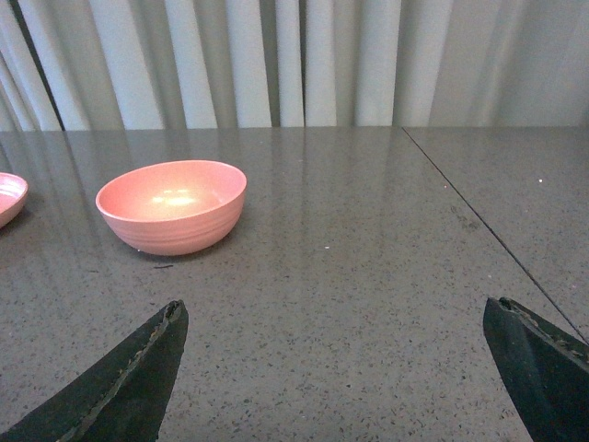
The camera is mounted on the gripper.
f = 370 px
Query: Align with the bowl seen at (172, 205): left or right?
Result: left
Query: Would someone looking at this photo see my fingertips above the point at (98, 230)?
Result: no
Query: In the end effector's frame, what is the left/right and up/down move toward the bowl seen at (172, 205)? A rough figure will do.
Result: left 14 cm, then down 11 cm
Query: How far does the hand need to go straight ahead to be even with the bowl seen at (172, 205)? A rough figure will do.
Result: about 28 cm
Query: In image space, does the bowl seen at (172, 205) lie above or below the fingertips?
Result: above
